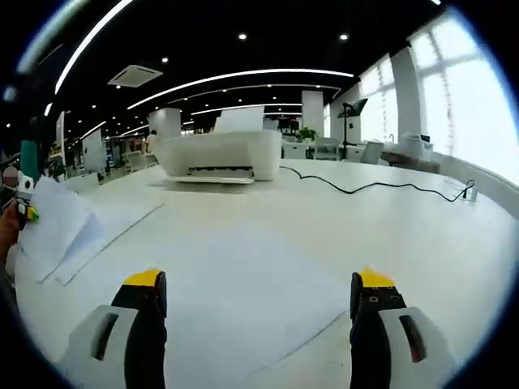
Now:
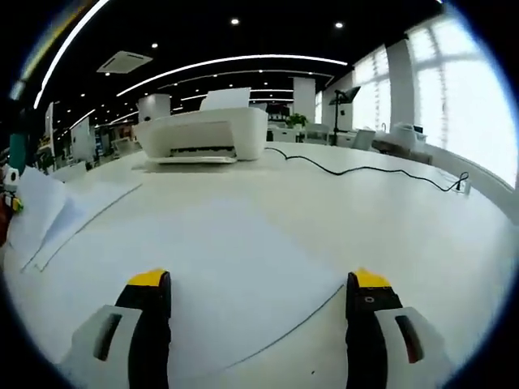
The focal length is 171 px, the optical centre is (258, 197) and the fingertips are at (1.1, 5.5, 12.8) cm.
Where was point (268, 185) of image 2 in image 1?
[288, 207]
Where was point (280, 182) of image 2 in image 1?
[298, 203]
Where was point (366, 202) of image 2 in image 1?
[377, 219]
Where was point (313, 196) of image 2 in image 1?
[329, 216]
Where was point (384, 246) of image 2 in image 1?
[392, 258]
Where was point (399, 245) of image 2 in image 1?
[405, 256]
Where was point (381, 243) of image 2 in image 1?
[390, 255]
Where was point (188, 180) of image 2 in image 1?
[211, 200]
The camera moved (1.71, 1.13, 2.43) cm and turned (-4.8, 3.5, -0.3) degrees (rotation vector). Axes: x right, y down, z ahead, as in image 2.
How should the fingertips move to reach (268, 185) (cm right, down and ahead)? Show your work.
In image 1: (288, 207)
Lens distortion: small
Corrected for the turn = (288, 207) rotated by (4.8, -3.5, 0.3) degrees = (277, 193)
Parallax in x = 277 − 268 = 9 px, too small to triangulate
Depth by eye ≈ 29.4 cm
Right of the camera ≈ 1.7 cm
Down from the camera ≈ -1.9 cm
From the fingertips = (right, down, depth) − fingertips = (1.7, -1.9, 29.4) − (1.1, 5.5, 12.8) = (0.6, -7.4, 16.6) cm
Between the fingers? no
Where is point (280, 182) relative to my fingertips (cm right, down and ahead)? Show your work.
In image 1: (298, 203)
Lens distortion: small
Corrected for the turn = (298, 203) rotated by (4.8, -3.5, 0.3) degrees = (287, 189)
Parallax in x = 287 − 280 = 7 px, too small to triangulate
Depth by eye ≈ 31.1 cm
Right of the camera = (x − centre x) × depth ÷ focal length = (280 − 258) × 31.1 ÷ 171 = 4.0 cm
Down from the camera = (y − centre y) × depth ÷ focal length = (182 − 197) × 31.1 ÷ 171 = -2.7 cm
From the fingertips = (right, down, depth) − fingertips = (4.0, -2.7, 31.1) − (1.1, 5.5, 12.8) = (2.9, -8.2, 18.3) cm
Between the fingers? no
